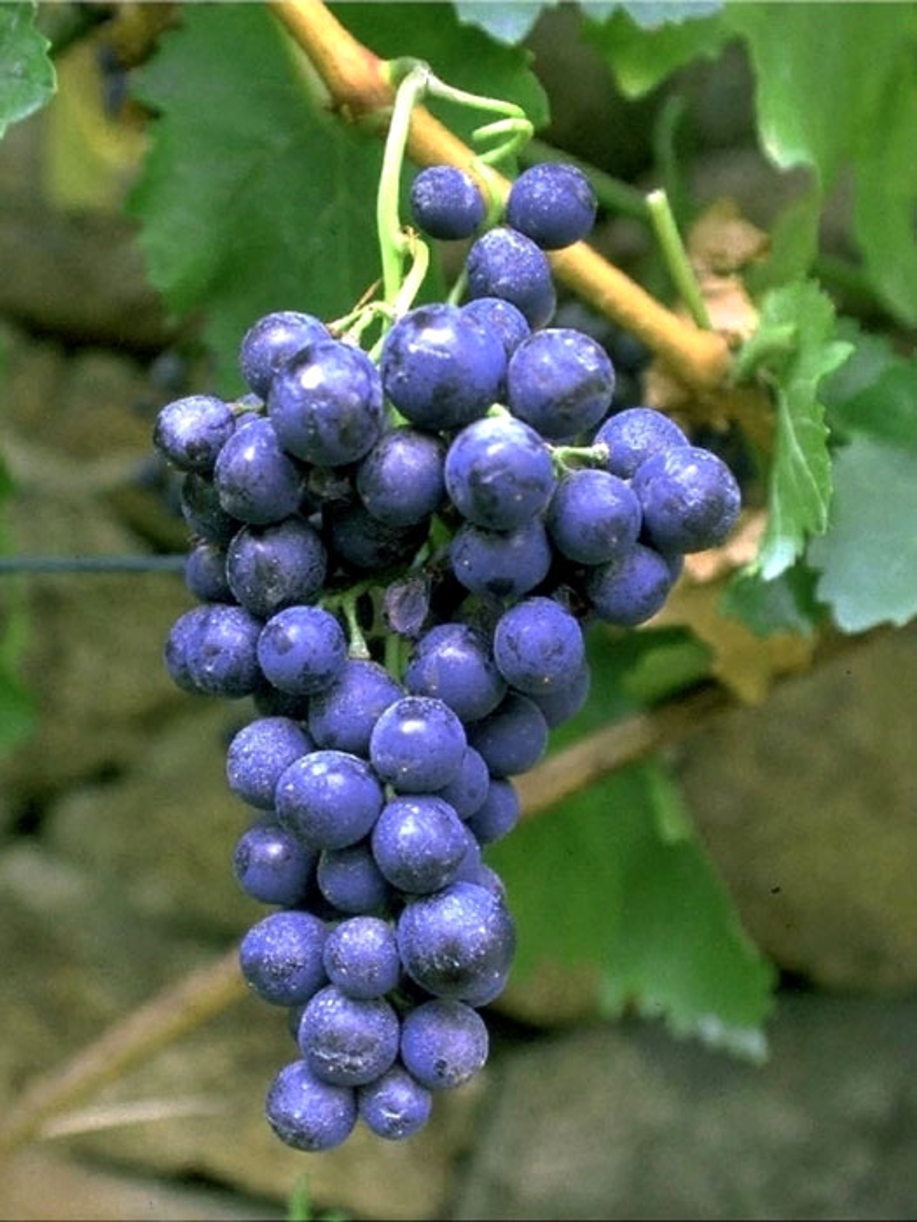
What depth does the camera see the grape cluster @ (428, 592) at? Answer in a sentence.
By my estimate, the grape cluster @ (428, 592) is 28.6 centimeters from the camera.
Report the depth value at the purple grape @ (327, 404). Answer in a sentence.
The distance from the camera to the purple grape @ (327, 404) is 26.5 centimeters.
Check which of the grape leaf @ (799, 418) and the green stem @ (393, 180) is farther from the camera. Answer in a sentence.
Of the grape leaf @ (799, 418) and the green stem @ (393, 180), the one sitting further away is the grape leaf.
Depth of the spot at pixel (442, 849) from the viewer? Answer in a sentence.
The camera is separated from the spot at pixel (442, 849) by 27.2 centimeters.
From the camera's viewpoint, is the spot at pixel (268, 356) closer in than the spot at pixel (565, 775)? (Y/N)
Y
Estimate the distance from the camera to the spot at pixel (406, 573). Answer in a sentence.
In this image, the depth of the spot at pixel (406, 573) is roughly 29.0 centimeters.
